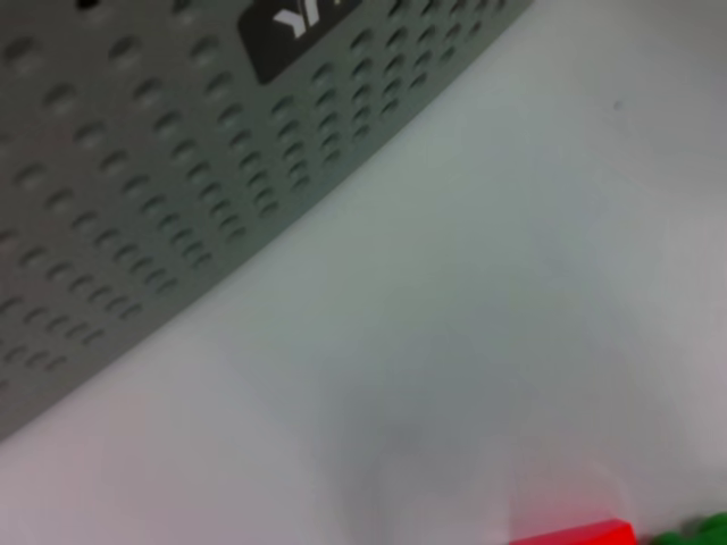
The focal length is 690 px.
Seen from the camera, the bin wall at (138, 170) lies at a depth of 115 mm.
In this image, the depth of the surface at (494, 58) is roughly 219 mm.
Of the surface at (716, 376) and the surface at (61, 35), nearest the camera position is the surface at (61, 35).
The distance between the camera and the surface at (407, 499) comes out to 193 mm.
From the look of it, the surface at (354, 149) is 180 mm from the camera.
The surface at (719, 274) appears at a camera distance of 206 mm.
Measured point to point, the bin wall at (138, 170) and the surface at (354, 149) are 76 mm apart.
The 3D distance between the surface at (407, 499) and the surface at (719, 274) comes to 113 mm.
